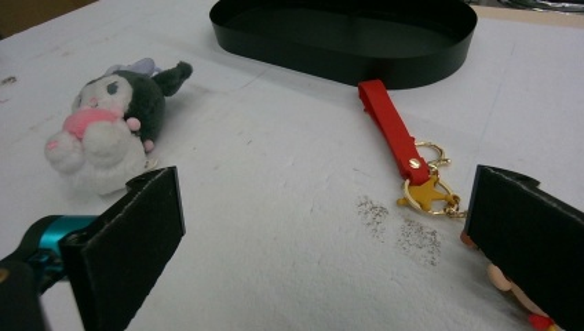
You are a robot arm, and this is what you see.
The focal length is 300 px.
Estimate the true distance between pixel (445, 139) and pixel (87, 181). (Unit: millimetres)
239
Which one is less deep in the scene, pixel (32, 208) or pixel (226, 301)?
pixel (226, 301)
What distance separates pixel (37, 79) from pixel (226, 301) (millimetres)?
381
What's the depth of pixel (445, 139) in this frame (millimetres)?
210
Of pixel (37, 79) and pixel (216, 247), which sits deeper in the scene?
pixel (37, 79)
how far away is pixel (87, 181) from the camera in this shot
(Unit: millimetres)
187
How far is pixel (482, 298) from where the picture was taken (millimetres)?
138
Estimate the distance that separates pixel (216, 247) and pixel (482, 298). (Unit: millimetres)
138
